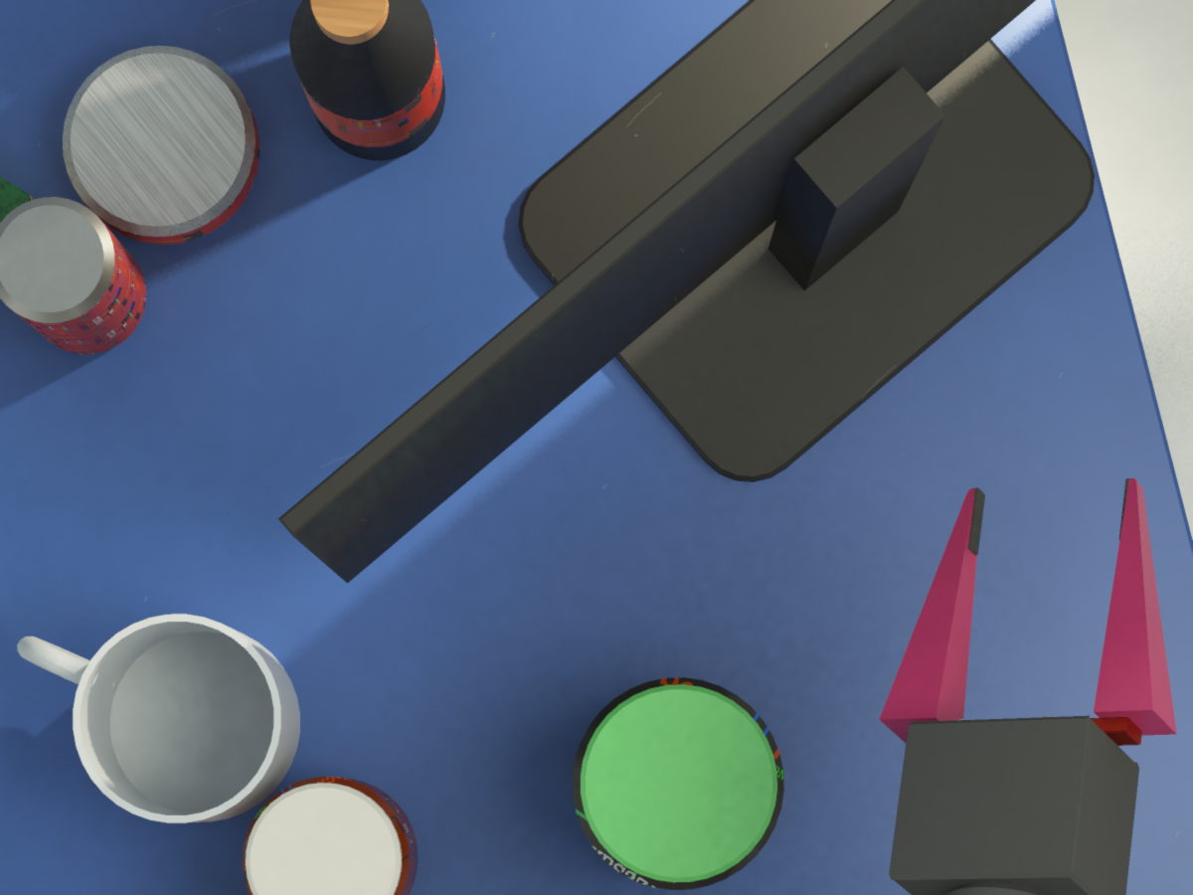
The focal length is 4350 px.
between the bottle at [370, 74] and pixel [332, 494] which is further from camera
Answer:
bottle at [370, 74]
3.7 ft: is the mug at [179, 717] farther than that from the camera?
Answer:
yes
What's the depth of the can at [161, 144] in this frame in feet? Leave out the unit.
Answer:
6.3
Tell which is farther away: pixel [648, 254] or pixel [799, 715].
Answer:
pixel [799, 715]
